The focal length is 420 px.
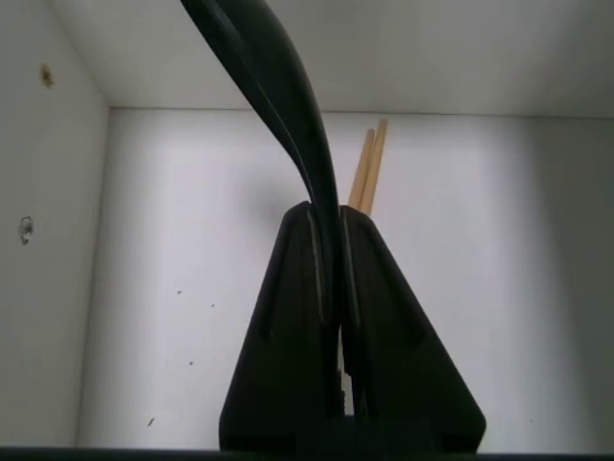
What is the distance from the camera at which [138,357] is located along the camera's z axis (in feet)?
0.66

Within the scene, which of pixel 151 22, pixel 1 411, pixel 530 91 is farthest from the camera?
pixel 530 91

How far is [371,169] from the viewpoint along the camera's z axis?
24.3 cm

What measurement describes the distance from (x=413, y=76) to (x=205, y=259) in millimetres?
146

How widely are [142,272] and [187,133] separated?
83mm

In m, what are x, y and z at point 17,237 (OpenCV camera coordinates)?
(-0.107, 0.003, 0.150)

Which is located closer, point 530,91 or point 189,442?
point 189,442

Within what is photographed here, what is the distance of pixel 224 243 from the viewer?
0.22 metres

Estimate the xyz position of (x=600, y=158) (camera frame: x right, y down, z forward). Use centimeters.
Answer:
(18.3, -4.5, 26.4)

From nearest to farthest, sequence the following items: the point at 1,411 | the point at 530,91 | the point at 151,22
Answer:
the point at 1,411
the point at 151,22
the point at 530,91

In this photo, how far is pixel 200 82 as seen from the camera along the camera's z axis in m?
0.22

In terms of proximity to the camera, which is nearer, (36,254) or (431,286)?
(36,254)

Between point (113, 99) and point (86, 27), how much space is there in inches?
2.02

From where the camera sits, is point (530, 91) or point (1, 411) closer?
point (1, 411)

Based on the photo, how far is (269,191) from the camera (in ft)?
0.76

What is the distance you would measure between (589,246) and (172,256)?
236 millimetres

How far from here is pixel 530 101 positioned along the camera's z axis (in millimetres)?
248

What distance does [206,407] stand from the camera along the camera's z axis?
0.636 feet

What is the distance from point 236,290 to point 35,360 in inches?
3.52

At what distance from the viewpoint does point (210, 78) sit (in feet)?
0.72

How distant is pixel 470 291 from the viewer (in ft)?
0.75

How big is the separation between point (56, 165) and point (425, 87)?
0.622 ft

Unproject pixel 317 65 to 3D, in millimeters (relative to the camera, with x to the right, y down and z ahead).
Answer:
(5, -84, 214)
